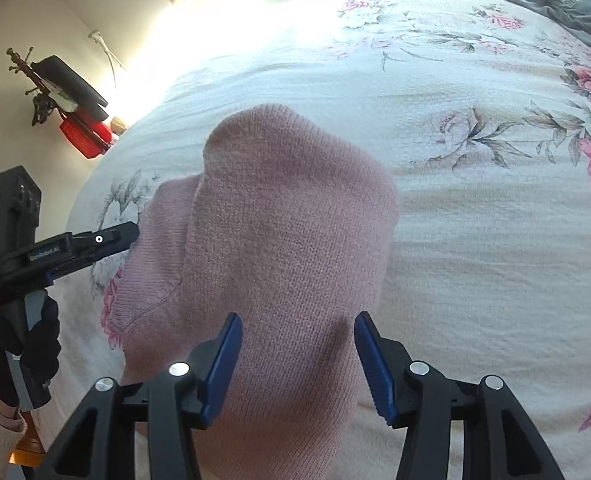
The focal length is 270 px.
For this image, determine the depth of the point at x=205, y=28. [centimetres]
Approximately 125.9 cm.
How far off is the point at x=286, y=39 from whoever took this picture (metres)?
Approximately 0.485 m.
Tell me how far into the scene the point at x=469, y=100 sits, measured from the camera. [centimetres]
Approximately 21.4 cm.
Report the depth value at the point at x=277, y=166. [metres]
Approximately 0.146 m.
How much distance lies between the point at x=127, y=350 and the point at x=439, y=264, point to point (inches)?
Approximately 9.7 in.
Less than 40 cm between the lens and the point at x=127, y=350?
Yes.
